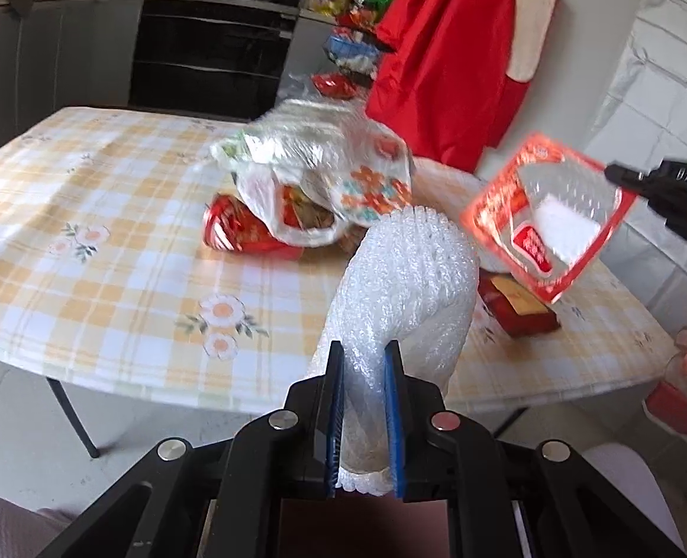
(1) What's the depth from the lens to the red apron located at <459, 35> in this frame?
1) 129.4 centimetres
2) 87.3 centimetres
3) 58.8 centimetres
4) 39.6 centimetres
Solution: 3)
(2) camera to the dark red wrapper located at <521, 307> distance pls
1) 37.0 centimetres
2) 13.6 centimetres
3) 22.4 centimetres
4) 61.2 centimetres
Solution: 1)
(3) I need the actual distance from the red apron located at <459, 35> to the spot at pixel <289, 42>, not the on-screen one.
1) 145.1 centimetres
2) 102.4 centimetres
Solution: 1)
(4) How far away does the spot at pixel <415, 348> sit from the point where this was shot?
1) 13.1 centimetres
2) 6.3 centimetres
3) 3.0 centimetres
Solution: 1)
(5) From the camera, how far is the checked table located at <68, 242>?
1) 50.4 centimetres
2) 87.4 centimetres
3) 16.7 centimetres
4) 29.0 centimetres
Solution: 4)
